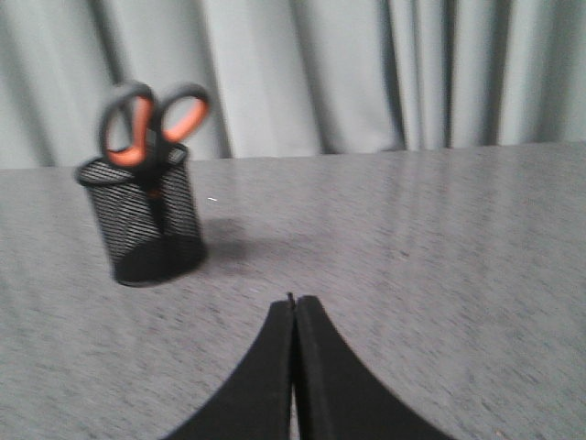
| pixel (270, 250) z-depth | 0.397 m. |
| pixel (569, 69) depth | 0.536 m. |
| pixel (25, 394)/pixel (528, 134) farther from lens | Pixel (528, 134). |
